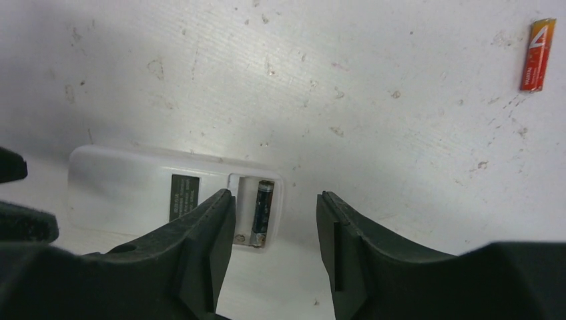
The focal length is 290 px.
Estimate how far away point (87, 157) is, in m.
0.177
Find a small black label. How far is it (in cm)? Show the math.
Position in the image: (183, 203)
Edges: (170, 197), (197, 199)
Apparent size = √((197 − 170)² + (199 − 197)²) = 27 px
Real size ≈ 1.7 cm
Distance from the camera = focal length × real size ÷ apparent size = 290 × 1.7 ÷ 27 = 18.3 cm
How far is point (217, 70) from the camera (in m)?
0.184
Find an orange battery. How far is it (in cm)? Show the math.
Position in the image: (543, 27)
Edges: (530, 90), (545, 19)
Apparent size = √((545 − 530)² + (90 − 19)²) = 73 px
Real size ≈ 4.3 cm
Distance from the camera = focal length × real size ÷ apparent size = 290 × 4.3 ÷ 73 = 17.1 cm
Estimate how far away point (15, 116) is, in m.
0.186
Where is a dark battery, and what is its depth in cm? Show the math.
Position in the image: (264, 198)
Edges: (256, 246), (267, 180)
Apparent size = √((267 − 256)² + (246 − 180)²) = 67 px
Real size ≈ 4.3 cm
Distance from the camera = focal length × real size ÷ apparent size = 290 × 4.3 ÷ 67 = 18.6 cm
